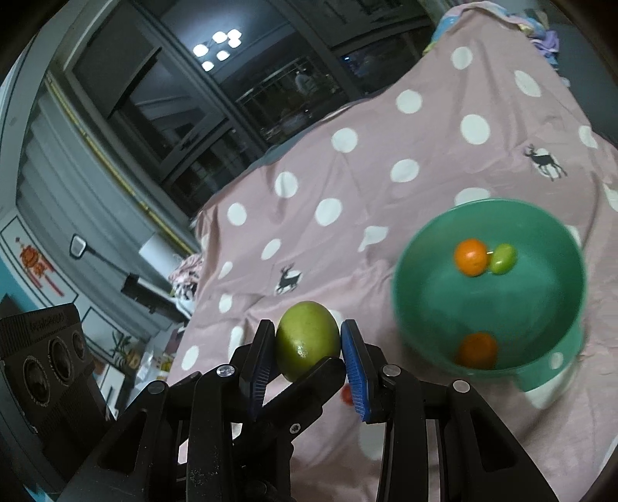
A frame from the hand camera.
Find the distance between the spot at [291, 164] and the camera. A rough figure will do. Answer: 600 millimeters
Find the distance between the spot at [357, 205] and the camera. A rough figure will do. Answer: 497 millimeters
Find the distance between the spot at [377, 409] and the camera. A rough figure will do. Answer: 64 millimeters
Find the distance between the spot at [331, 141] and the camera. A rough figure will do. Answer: 549 millimeters
